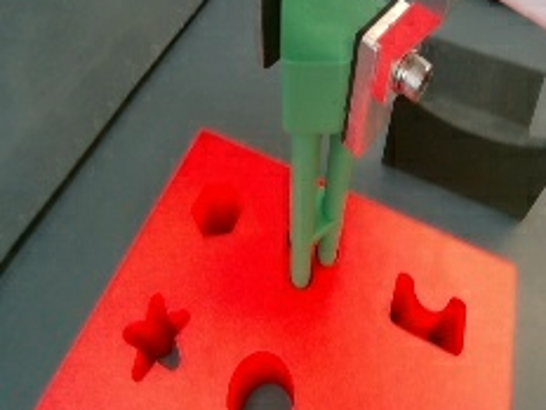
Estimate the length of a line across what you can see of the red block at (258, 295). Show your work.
Actual span ≈ 24.4 cm
Edge pixels: (104, 295), (514, 295)
Span in pixels = 514 - 104 = 410 px
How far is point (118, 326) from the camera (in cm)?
21.1
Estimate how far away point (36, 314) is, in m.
0.267
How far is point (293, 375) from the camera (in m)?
0.197
